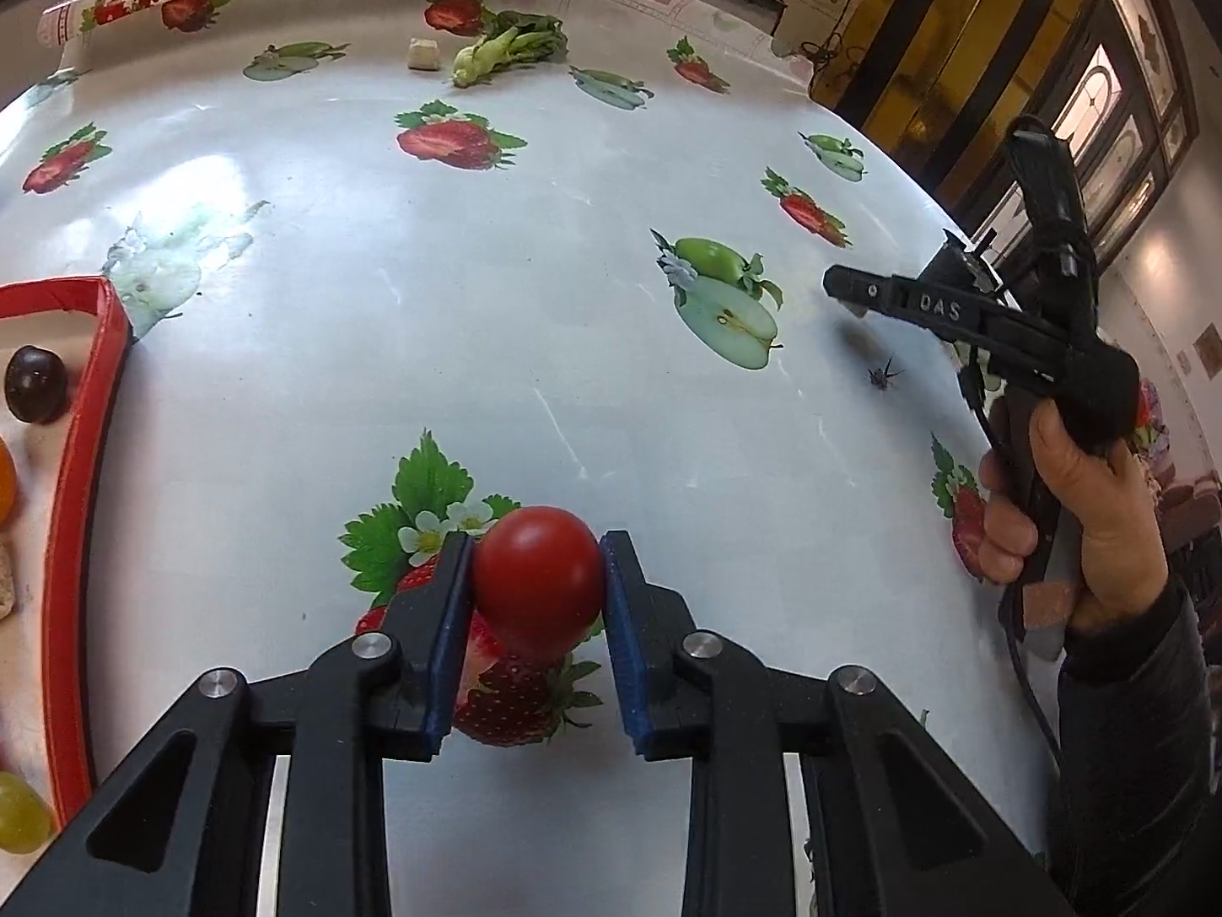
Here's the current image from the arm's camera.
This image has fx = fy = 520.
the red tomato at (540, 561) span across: 3.0 centimetres.
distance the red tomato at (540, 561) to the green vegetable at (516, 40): 40.9 centimetres.
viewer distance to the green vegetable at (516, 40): 34.3 centimetres.
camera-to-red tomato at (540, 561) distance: 10.4 centimetres.
